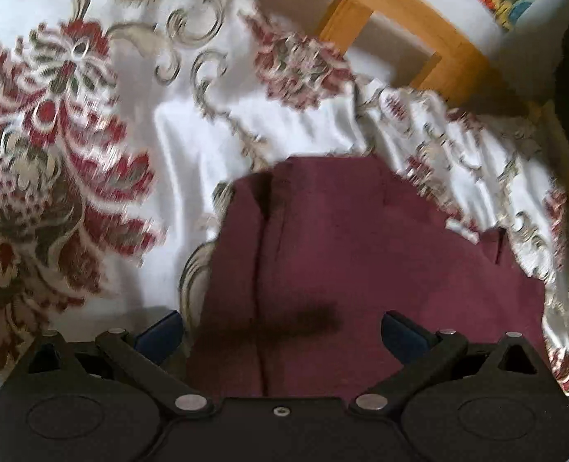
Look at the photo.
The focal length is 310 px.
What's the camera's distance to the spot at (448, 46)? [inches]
Approximately 13.7 inches.

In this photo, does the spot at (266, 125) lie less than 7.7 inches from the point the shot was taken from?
no

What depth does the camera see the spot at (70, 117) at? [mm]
Somewhere near 130 millimetres.

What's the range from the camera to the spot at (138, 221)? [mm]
I'd estimate 158 millimetres.

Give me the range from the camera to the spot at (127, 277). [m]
Close to 0.144 metres.

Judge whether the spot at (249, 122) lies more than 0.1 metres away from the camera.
yes

